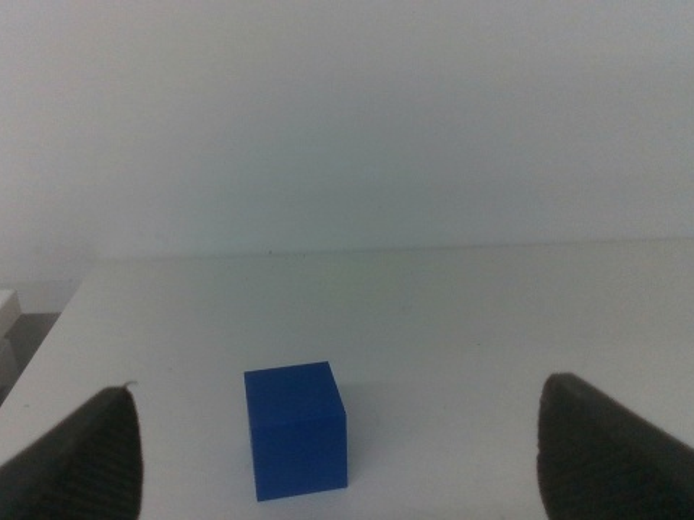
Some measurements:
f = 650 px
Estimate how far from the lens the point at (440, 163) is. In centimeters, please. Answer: I'd estimate 60.5 centimetres.
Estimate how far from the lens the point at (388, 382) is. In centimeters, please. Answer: I'd estimate 44.8 centimetres.
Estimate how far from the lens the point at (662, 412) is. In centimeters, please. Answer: I'd estimate 41.8 centimetres.
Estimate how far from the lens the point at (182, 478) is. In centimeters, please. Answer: I'd estimate 36.5 centimetres.
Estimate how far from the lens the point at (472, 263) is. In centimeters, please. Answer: I'd estimate 61.4 centimetres.
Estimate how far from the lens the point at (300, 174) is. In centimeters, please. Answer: I'd estimate 59.9 centimetres.
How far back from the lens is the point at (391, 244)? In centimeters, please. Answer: It's 63.9 centimetres away.
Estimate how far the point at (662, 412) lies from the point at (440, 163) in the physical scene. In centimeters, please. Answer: It's about 28.4 centimetres.
